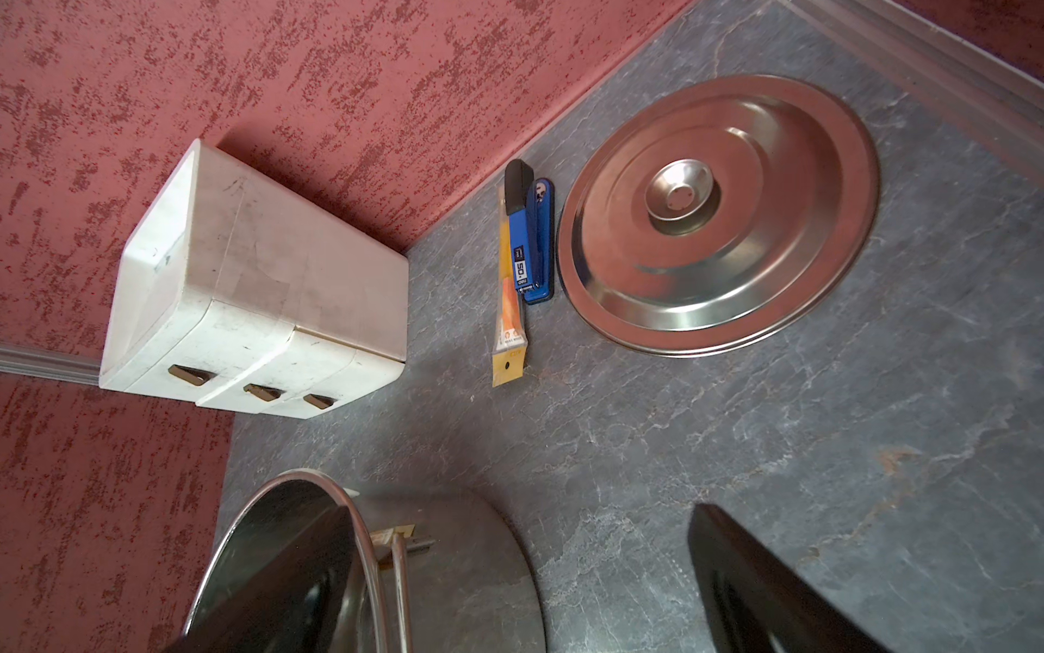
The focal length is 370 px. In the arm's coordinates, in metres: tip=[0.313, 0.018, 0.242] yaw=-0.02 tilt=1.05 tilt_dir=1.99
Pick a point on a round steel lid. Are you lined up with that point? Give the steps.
Round steel lid: pixel (715, 223)
Where the gripper would land, going straight down: (705, 515)
Offset right in the image ~ 0.052 m
Offset up in the image ~ 0.206 m
Image right, in the arm's axes = (cos(yaw), sin(yaw)) = (cos(-0.02), sin(-0.02)) = (1.000, -0.020)
Image up, in the arm's axes = (-sin(yaw), cos(yaw)) = (0.020, 1.000)
Move = offset right * image right + offset up * image up = 0.052 * (1.000, -0.020) + 0.206 * (0.020, 1.000) = (0.056, 0.205) m
Target = tip + move = (0.313, 0.018) + (0.056, 0.205) = (0.369, 0.223) m
Distance to move = sqrt(0.056**2 + 0.205**2) = 0.213 m
Lined up (within 0.02 m)? 0.213 >= 0.02, so no
